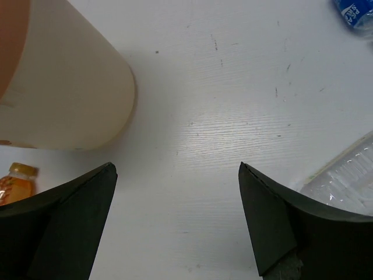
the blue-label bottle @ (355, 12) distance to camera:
31 centimetres
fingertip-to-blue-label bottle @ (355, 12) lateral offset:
23 centimetres to the right
